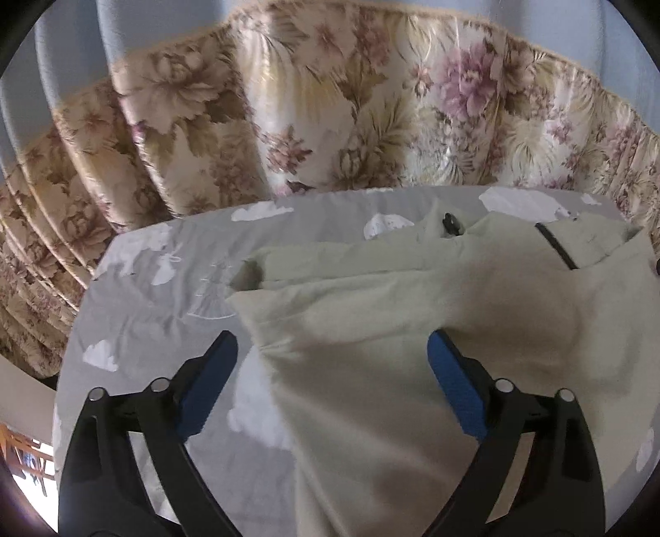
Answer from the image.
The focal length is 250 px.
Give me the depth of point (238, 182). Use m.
Around 0.408 m.

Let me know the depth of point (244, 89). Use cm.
Around 23.4 cm.

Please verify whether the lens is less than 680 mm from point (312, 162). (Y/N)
Y.

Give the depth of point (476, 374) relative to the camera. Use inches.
Around 2.9 in.

